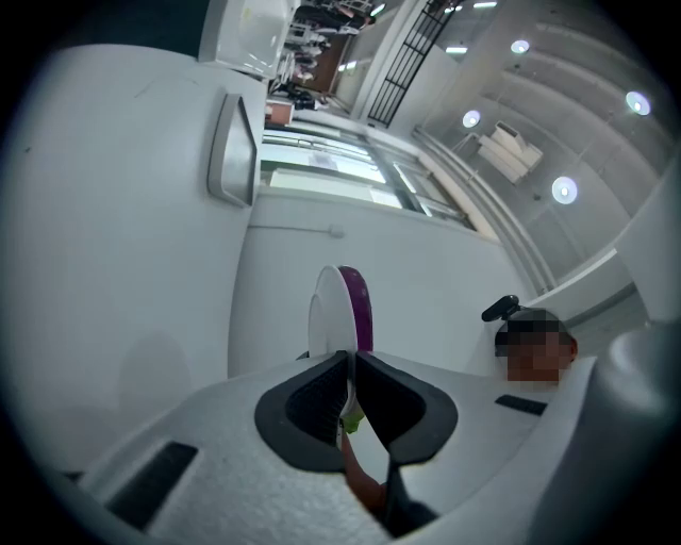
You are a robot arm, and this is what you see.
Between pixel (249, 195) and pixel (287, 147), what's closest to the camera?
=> pixel (249, 195)
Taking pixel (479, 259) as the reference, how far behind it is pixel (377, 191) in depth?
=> 0.54 meters
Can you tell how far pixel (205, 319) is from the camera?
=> 0.31 meters
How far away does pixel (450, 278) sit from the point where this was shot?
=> 1.27 meters
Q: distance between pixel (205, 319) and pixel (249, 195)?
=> 0.53 meters
